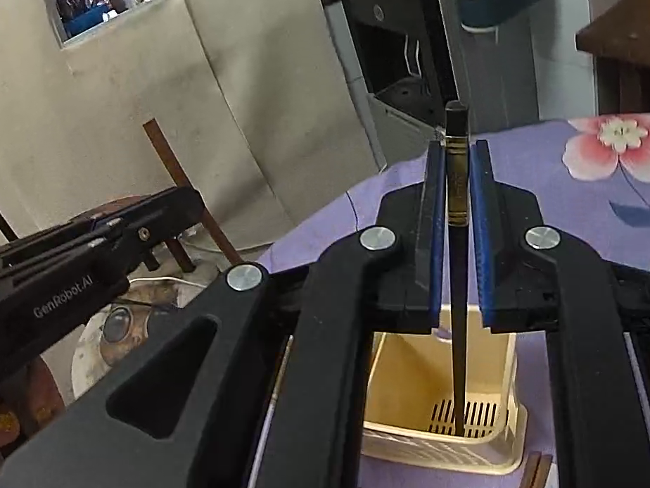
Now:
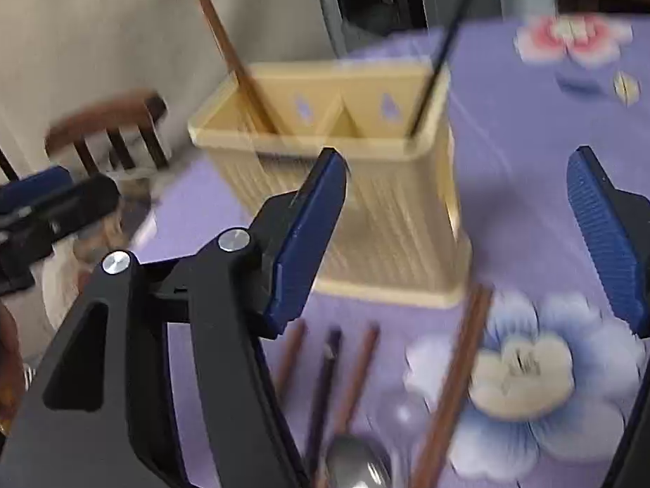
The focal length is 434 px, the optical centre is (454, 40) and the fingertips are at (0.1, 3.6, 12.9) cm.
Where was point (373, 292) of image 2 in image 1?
[428, 458]
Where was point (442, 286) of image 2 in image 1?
[499, 451]
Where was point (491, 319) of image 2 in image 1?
out of view
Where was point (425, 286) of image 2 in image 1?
[481, 452]
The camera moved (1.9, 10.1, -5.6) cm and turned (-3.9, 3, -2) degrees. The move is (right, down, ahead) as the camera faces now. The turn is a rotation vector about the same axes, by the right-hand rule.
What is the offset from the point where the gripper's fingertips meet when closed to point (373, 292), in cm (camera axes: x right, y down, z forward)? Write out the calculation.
In image 1: (428, 458)
Lens distortion: too large to triangulate
Estimated depth ≈ 26.5 cm
Right of the camera ≈ -5.7 cm
Down from the camera ≈ 17.8 cm
From the fingertips = (right, down, depth) − fingertips = (-5.7, 17.8, 26.5) − (0.1, 3.6, 12.9) = (-5.8, 14.2, 13.6) cm
Between the fingers? no
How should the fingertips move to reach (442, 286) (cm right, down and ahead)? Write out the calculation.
In image 1: (499, 451)
Lens distortion: too large to triangulate
Estimated depth ≈ 24.9 cm
Right of the camera ≈ -0.7 cm
Down from the camera ≈ 15.9 cm
From the fingertips = (right, down, depth) − fingertips = (-0.7, 15.9, 24.9) − (0.1, 3.6, 12.9) = (-0.8, 12.3, 12.0) cm
Between the fingers? no
